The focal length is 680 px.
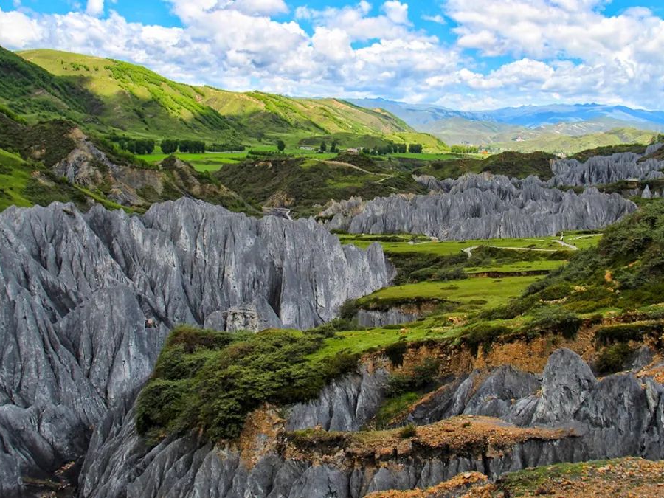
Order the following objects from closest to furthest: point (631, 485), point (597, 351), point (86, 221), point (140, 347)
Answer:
point (631, 485), point (597, 351), point (140, 347), point (86, 221)

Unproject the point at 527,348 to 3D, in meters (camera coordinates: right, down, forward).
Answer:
(7.73, 3.93, 26.52)

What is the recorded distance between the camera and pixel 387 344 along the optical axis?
29729 mm

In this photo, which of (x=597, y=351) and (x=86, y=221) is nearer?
(x=597, y=351)

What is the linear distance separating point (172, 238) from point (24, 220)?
11995 millimetres

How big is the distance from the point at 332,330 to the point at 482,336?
9.73 m

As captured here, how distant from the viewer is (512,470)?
1970 cm

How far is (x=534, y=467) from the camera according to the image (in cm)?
1877

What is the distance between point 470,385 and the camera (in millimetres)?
25464

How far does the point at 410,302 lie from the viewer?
46.4m

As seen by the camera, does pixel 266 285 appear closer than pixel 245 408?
No

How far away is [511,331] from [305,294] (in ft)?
108

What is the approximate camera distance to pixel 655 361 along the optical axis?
2271cm

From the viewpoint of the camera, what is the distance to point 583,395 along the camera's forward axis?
19.9 m

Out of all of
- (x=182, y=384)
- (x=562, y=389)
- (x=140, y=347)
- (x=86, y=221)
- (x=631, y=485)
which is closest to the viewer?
(x=631, y=485)

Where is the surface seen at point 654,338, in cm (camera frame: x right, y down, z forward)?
(1139, 315, 2363)

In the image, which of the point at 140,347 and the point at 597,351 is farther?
the point at 140,347

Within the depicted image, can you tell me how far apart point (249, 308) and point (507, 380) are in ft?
91.1

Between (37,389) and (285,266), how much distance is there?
2499cm

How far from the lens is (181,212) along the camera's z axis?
60102 mm

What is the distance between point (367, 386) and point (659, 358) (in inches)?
442

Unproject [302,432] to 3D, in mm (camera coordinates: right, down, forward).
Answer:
(-1083, 6669, 24521)

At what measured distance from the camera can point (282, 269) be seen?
195ft
